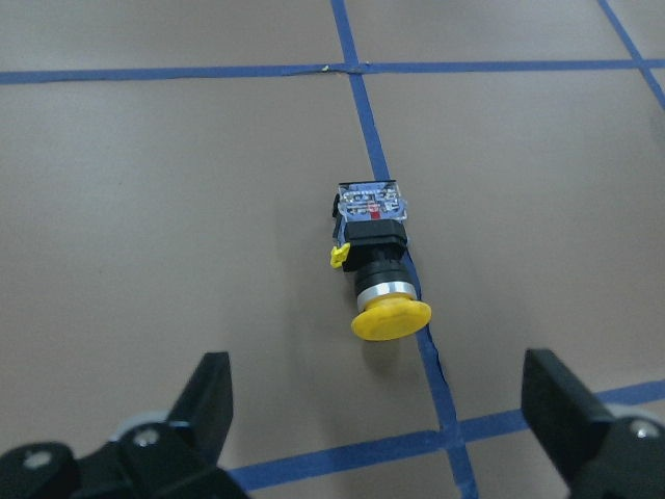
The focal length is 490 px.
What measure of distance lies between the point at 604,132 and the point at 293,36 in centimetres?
22.9

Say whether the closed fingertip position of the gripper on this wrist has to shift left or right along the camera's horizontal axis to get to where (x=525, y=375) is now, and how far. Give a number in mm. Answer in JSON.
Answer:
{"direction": "right", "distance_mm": 42}

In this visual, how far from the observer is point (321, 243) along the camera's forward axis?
0.266 meters

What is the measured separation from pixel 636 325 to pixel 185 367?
245mm

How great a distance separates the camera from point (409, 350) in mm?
246

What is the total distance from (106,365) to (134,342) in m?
0.015

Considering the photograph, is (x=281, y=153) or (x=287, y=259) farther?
(x=281, y=153)

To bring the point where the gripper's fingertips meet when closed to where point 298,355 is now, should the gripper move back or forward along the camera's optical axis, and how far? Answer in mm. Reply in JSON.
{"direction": "forward", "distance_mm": 77}

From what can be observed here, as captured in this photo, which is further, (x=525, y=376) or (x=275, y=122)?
(x=275, y=122)

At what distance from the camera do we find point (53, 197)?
0.828 ft

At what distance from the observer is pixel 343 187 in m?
0.250

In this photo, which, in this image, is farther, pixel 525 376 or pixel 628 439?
pixel 525 376

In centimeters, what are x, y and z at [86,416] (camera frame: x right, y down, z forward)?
(-10.9, 7.2, 20.8)

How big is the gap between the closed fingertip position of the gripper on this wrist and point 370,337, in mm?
73

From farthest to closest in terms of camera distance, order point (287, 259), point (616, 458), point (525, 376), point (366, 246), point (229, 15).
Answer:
point (229, 15) → point (287, 259) → point (366, 246) → point (525, 376) → point (616, 458)

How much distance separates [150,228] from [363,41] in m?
0.202

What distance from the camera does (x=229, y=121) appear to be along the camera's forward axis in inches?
11.56

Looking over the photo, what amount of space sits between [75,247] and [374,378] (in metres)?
0.162

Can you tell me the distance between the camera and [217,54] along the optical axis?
31.7 cm

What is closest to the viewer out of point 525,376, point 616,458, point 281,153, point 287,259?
point 616,458

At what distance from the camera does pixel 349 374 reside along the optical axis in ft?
0.773

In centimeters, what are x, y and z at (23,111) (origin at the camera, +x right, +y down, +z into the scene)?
(-17.9, -7.7, 27.3)

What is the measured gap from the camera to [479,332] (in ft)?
0.843

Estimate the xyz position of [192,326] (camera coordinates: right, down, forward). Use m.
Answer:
(-0.071, 0.038, 0.233)

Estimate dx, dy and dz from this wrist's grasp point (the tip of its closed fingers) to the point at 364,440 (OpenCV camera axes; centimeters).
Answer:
(-0.1, 5.0, 6.3)

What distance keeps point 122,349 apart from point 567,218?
26.2cm

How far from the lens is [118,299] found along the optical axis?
23.4 centimetres
